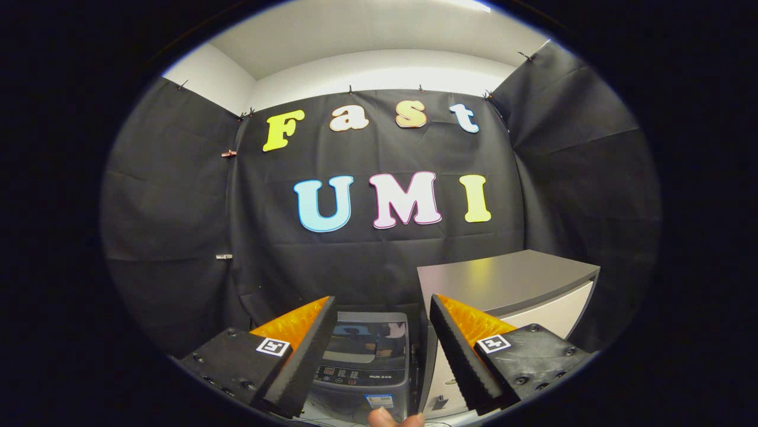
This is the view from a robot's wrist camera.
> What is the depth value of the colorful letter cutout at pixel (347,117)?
Its depth is about 99.1 cm.
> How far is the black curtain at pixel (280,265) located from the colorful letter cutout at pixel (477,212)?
Around 111.2 cm, point to point.
